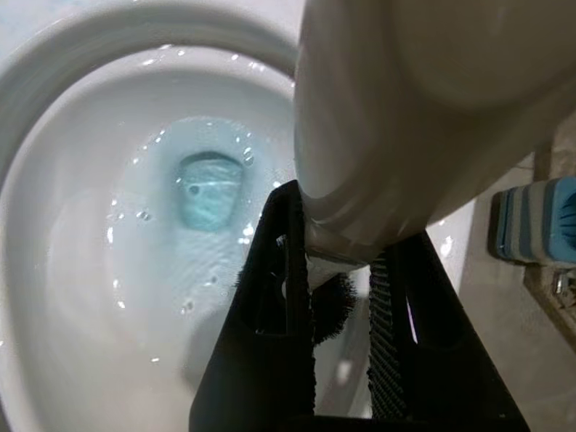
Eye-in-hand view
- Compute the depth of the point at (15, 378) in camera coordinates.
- 32.7cm
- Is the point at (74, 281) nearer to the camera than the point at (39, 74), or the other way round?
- the point at (39, 74)
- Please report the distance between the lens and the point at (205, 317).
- 42.5cm
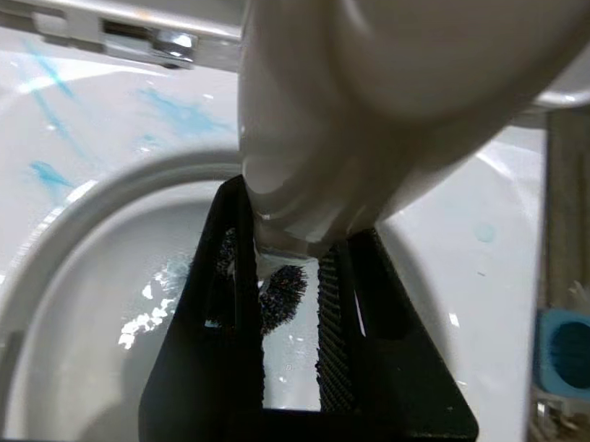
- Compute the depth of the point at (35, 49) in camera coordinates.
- 27.5cm
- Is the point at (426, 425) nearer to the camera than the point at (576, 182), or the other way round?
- the point at (426, 425)
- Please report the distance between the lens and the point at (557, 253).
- 77.3cm
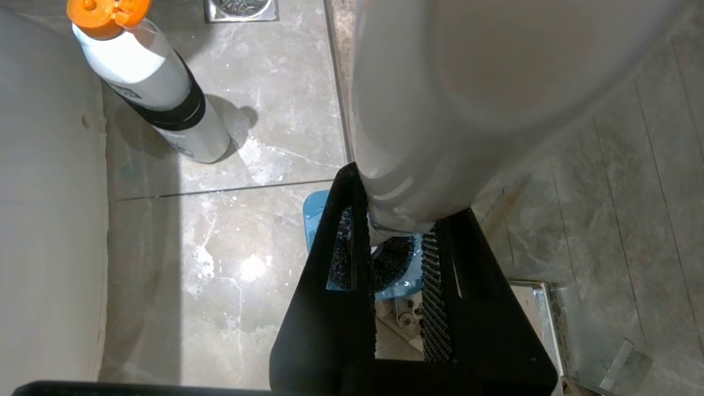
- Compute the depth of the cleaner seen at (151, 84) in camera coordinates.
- 30.6cm
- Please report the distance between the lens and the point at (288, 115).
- 53.2cm
